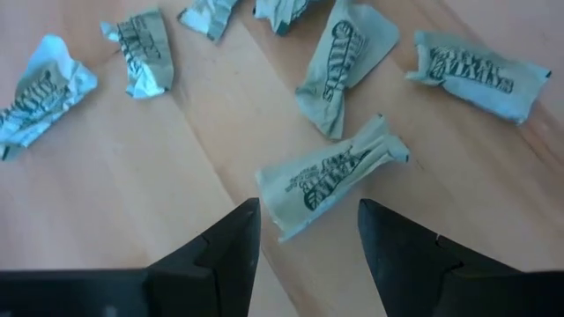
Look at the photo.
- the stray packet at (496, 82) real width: 0.8in
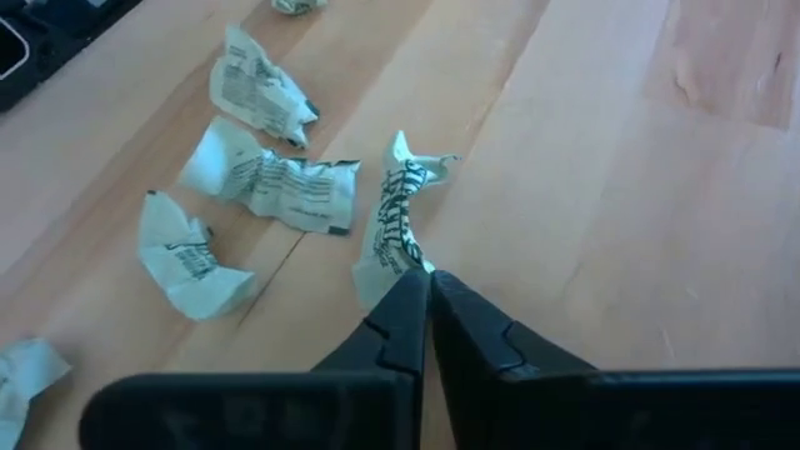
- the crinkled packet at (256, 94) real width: 0.9in
